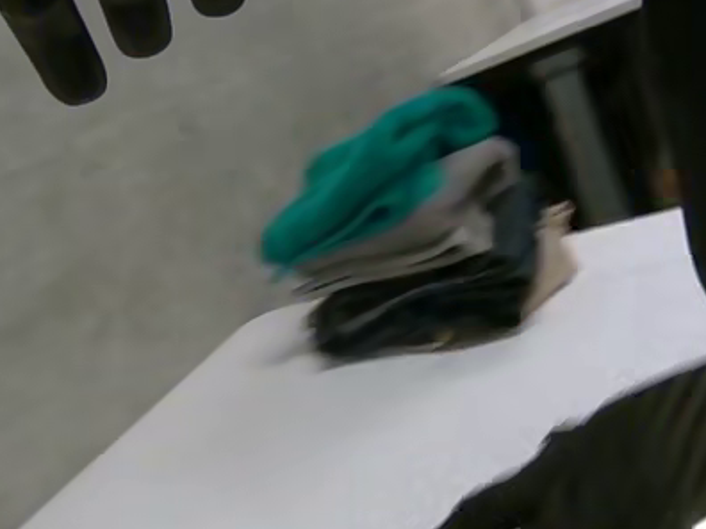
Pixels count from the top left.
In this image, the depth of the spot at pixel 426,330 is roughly 23.8 inches.
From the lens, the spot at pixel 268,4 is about 46.9 inches away.
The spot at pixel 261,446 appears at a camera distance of 23.2 inches.
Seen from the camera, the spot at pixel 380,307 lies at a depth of 24.7 inches.
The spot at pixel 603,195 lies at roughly 66.2 inches from the camera.
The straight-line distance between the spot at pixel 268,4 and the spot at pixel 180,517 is 36.1 inches.
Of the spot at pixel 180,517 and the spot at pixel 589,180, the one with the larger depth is the spot at pixel 589,180.
